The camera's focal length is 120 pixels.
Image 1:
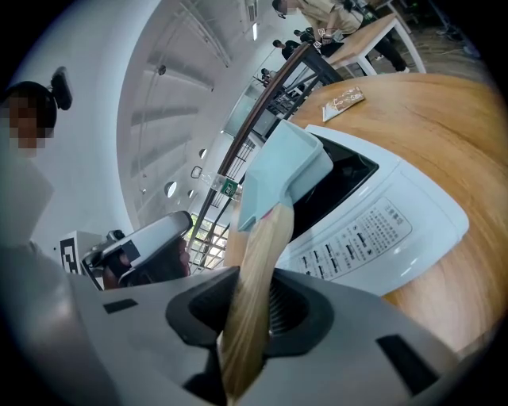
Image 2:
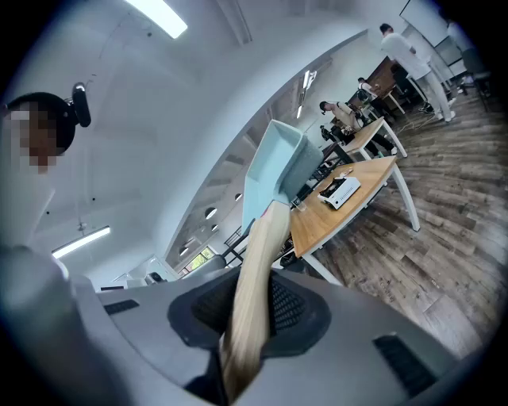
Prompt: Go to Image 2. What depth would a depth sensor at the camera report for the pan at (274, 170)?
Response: 22 cm

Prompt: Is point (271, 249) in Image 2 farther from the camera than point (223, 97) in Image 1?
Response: No

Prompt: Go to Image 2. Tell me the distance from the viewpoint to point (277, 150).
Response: 23 cm

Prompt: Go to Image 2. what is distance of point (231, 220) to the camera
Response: 716 cm

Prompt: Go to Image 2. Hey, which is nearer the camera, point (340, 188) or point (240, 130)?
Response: Point (340, 188)

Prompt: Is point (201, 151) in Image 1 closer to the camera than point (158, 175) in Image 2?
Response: No

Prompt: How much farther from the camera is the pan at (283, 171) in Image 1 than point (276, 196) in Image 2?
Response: 9 cm

